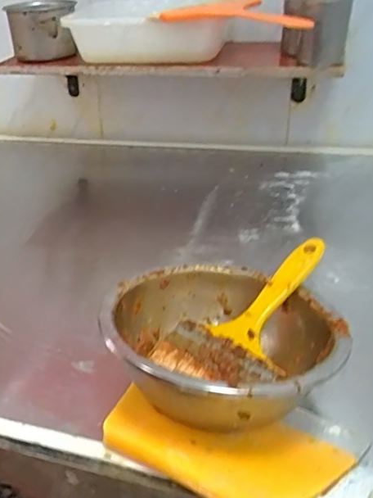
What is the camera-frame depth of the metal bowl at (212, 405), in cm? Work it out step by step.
Edges: (105, 344), (352, 344)
True span parallel to the image plane ≈ 21.3 cm
Span in the image = 352 - 105 = 247 px
Focal length ≈ 510 px
Distance from the camera = focal length · true span / span in the image = 510 · 21.3 / 247 = 44.0 cm
